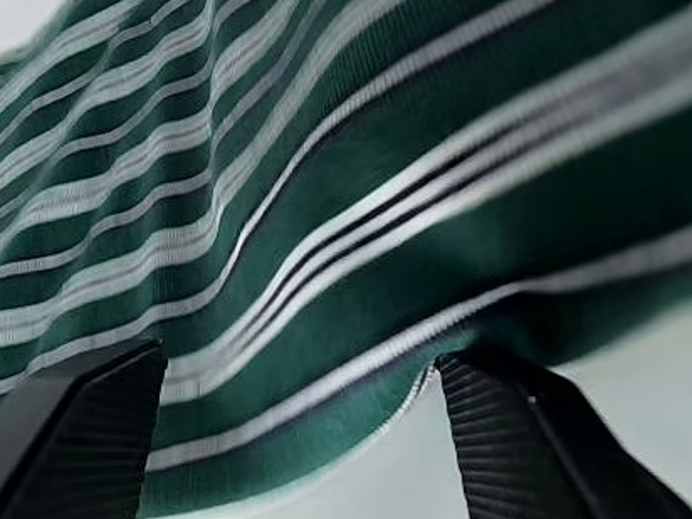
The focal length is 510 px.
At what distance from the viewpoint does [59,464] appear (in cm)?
5.7

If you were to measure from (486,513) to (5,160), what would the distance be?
23.3cm

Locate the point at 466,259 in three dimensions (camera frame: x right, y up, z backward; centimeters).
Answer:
(2.1, 0.0, -9.0)

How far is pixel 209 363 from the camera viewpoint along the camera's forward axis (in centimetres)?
11.6

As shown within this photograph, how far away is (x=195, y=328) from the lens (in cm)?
12.2

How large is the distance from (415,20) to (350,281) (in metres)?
0.051

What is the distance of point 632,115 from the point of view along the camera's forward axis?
0.095 meters

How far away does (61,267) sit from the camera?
16.5cm

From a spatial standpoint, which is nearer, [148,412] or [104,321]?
[148,412]

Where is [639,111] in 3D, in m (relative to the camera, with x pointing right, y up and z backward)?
(0.050, 0.025, -0.095)

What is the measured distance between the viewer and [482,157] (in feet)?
0.308

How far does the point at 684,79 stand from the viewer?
9.7cm

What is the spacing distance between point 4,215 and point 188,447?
0.149 m

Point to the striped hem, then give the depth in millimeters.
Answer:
(328,319), 98 millimeters

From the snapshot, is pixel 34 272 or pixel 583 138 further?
pixel 34 272

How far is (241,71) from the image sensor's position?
0.484 feet

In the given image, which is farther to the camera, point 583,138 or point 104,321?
point 104,321

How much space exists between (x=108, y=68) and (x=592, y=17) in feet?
0.569
